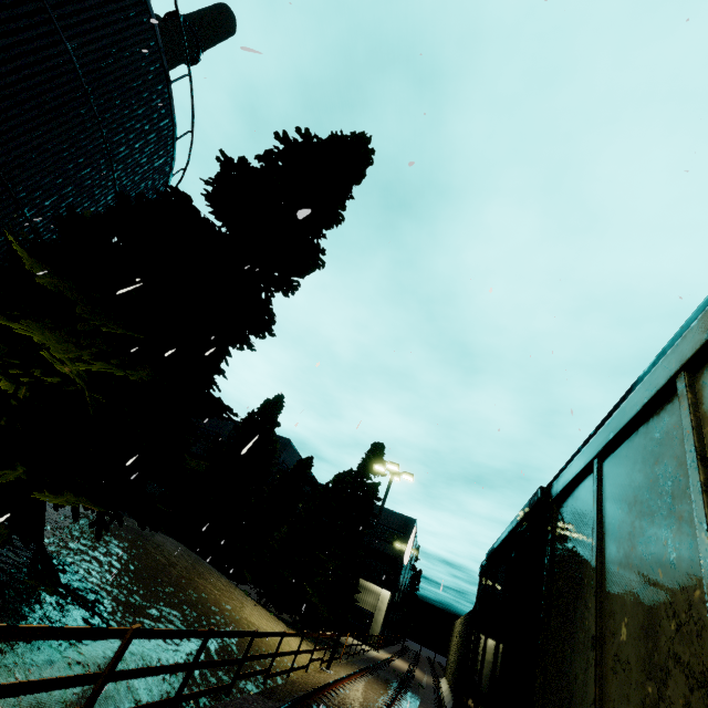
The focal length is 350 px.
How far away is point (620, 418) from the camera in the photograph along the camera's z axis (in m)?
2.80

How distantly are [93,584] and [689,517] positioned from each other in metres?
12.0

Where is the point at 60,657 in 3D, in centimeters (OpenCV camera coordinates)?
(-464, 480, 560)

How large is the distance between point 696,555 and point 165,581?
16.1 meters

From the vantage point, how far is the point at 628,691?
6.57 ft

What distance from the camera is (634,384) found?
106 inches

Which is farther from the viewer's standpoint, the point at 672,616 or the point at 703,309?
the point at 703,309

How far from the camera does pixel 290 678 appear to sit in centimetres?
1285

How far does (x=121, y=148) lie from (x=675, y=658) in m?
15.3

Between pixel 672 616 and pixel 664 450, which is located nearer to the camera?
pixel 672 616

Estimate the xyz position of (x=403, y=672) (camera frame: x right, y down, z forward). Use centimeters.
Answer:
(404, 2611, 2906)

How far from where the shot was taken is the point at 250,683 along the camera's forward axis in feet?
33.5

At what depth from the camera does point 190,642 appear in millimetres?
9289

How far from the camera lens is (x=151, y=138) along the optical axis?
1218 cm

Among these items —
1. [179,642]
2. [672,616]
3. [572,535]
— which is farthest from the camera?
[179,642]

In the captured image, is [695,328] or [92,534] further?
[92,534]

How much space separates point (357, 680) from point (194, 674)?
509 inches

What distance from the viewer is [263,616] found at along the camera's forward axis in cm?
1912

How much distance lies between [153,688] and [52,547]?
205 inches

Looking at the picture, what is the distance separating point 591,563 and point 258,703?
411 inches

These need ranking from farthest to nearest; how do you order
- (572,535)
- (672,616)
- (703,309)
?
(572,535) > (703,309) > (672,616)

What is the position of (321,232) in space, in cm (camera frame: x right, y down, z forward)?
(-118, -439, 1282)

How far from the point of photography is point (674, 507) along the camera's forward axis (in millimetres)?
1982
